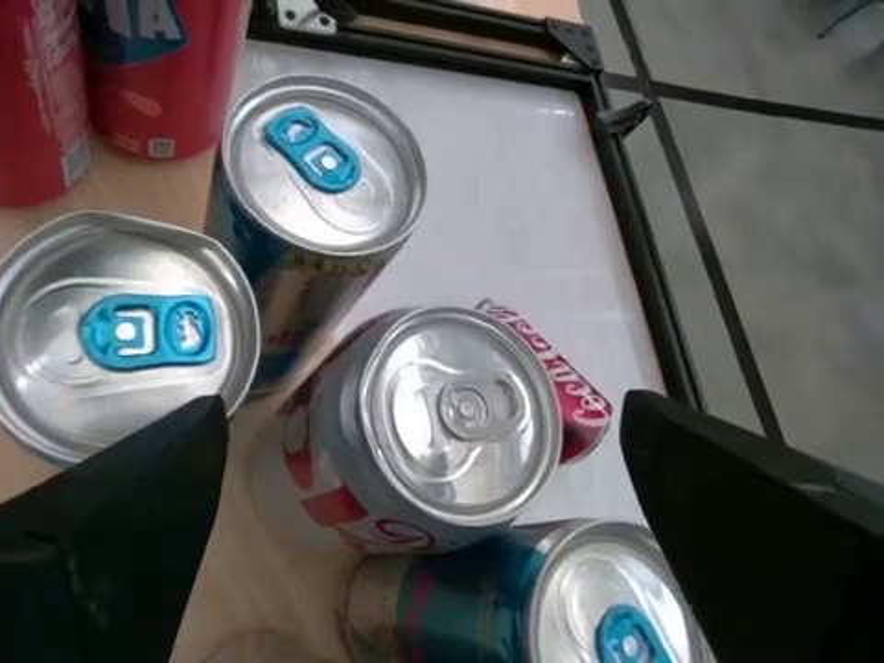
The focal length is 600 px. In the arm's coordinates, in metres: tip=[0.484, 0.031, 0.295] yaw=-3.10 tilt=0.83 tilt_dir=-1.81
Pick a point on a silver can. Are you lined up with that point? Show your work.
Silver can: at (407, 453)
Spot straight below the gripper: (377, 462)
Error right in the image: about 0.008 m
Error up in the image: about 0.002 m
Image right, in the arm's axes = (cos(yaw), sin(yaw)) = (cos(-3.10), sin(-3.10)) = (-0.999, -0.042)
Image up, in the arm's axes = (-sin(yaw), cos(yaw)) = (0.042, -0.999)
Move = error right * image right + error up * image up = 0.008 * (-0.999, -0.042) + 0.002 * (0.042, -0.999) = (-0.008, -0.002) m
New position = tip + move = (0.484, 0.031) + (-0.008, -0.002) = (0.476, 0.029) m
Distance to move = sqrt((-0.008)^2 + (-0.002)^2) = 0.008 m
Lined up (within 0.02 m)? 0.008 < 0.02, so yes
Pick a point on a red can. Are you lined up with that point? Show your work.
Red can: at (6, 113)
Spot straight below the gripper: (377, 462)
Error right in the image: about -0.112 m
Error up in the image: about 0.117 m
Image right, in the arm's axes = (cos(yaw), sin(yaw)) = (cos(-3.10), sin(-3.10)) = (-0.999, -0.042)
Image up, in the arm's axes = (-sin(yaw), cos(yaw)) = (0.042, -0.999)
Move = error right * image right + error up * image up = -0.112 * (-0.999, -0.042) + 0.117 * (0.042, -0.999) = (0.117, -0.112) m
New position = tip + move = (0.484, 0.031) + (0.117, -0.112) = (0.601, -0.081) m
Distance to move = sqrt(0.117^2 + (-0.112)^2) = 0.162 m
Lined up (within 0.02 m)? 0.162 >= 0.02, so no
